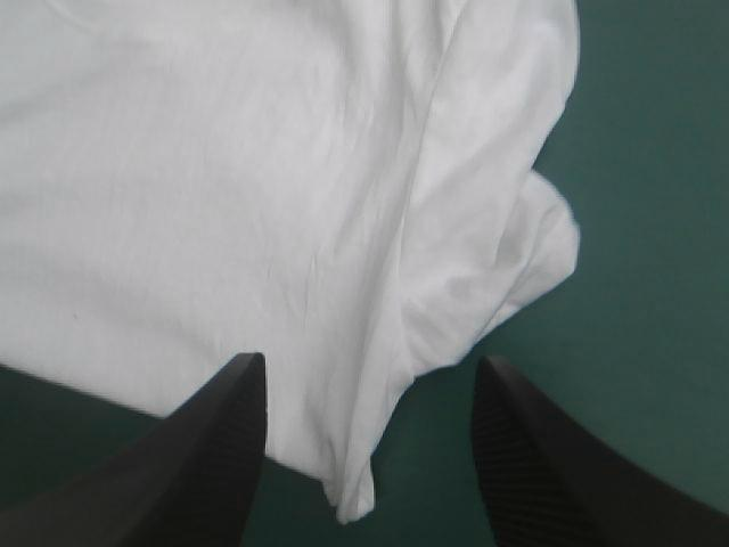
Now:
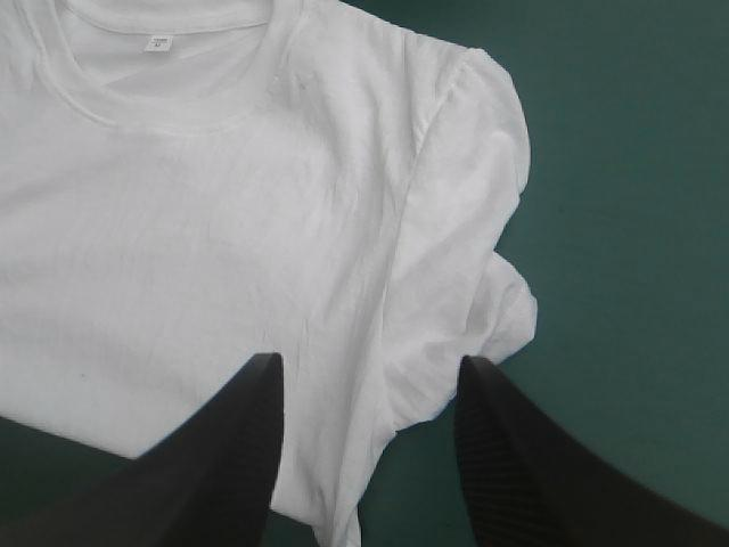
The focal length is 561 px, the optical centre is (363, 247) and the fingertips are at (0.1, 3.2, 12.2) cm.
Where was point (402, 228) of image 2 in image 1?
[424, 143]
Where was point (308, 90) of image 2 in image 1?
out of view
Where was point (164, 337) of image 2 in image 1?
[161, 273]
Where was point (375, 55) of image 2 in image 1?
out of view
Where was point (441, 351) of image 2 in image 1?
[467, 287]
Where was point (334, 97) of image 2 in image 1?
out of view
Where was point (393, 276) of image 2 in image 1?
[413, 200]
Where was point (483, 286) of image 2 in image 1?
[517, 210]
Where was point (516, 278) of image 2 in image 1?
[557, 200]
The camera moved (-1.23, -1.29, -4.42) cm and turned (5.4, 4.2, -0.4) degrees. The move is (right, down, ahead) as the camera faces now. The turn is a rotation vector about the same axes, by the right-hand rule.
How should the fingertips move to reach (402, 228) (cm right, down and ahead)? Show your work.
Same point in image 1: (424, 143)
Lens distortion: small
Without the rotation = (424, 143) rotated by (-5.4, -4.2, 0.4) degrees = (383, 198)
Shift in y = 198 - 228 = -30 px
Pixels from centre = 198 - 247 = -49 px
Depth = (focal length · move down - pixels from centre · move ahead) / shift = (561 · (-1.29) - (-49) · (-4.42)) / (-30) = (-723.69 - 216.58) / (-30) = -940.27 / (-30) = 31.3 cm
Right of the camera = (x - centre x) · depth / focal length = (402 - 363) · 31.3 / 561 = 2.2 cm
Down from the camera = (y - centre y) · depth / focal length = (228 - 247) · 31.3 / 561 = -1.1 cm
From the fingertips = (right, down, depth) - fingertips = (2.2, -1.1, 31.3) - (0.1, 3.2, 12.2) = (2.1, -4.3, 19.1) cm
Is that point where the fingertips would close? no
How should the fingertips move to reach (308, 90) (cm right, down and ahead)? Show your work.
Same point in image 1: out of view, so can't triangulate
Depth by eye ≈ 33.3 cm
Right of the camera = (x - centre x) · depth / focal length = (308 - 363) · 33.3 / 561 = -3.3 cm
Down from the camera = (y - centre y) · depth / focal length = (90 - 247) · 33.3 / 561 = -9.3 cm
From the fingertips = (right, down, depth) - fingertips = (-3.3, -9.3, 33.3) - (0.1, 3.2, 12.2) = (-3.4, -12.5, 21.1) cm
Is that point where the fingertips would close? no
